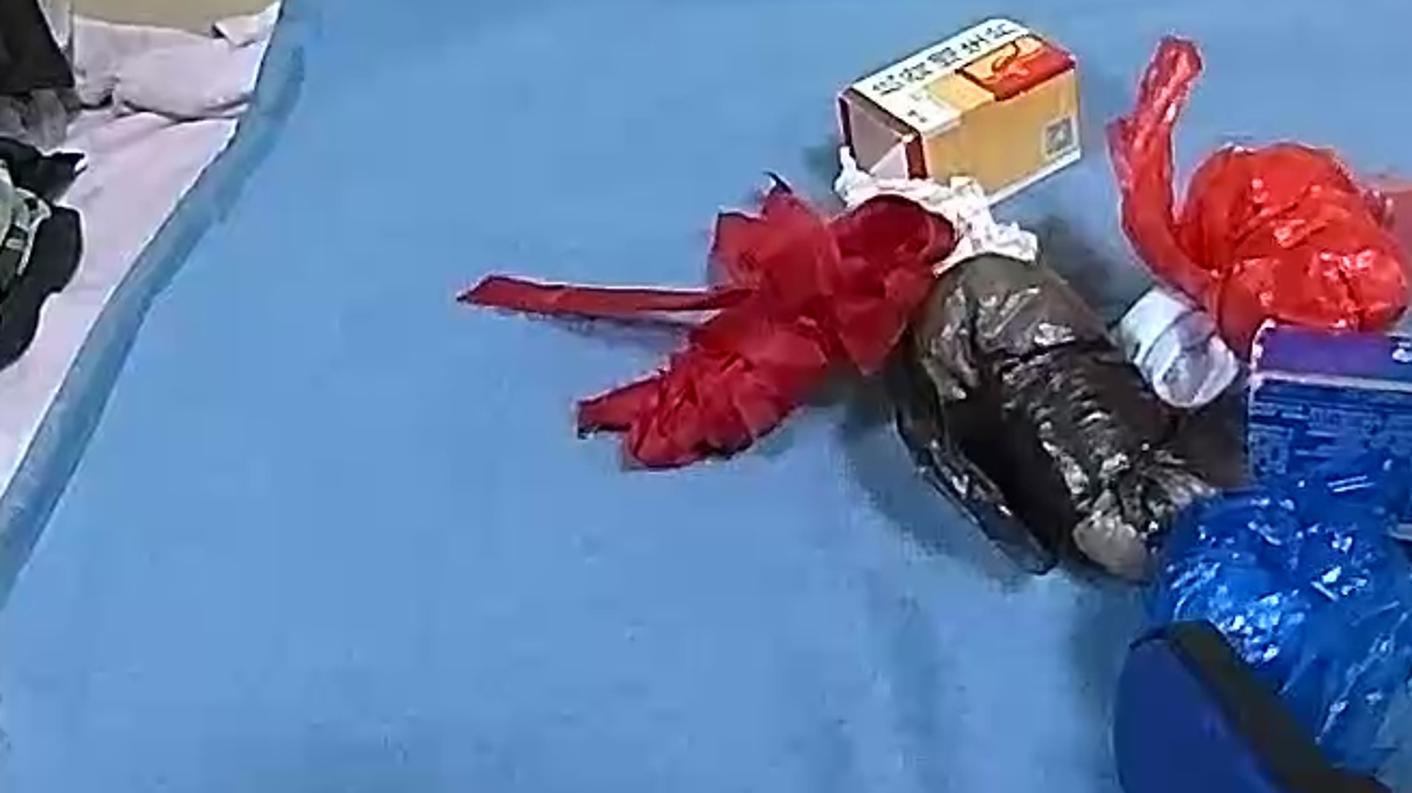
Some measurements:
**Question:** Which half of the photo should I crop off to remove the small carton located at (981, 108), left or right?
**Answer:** right

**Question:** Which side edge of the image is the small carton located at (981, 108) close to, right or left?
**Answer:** right

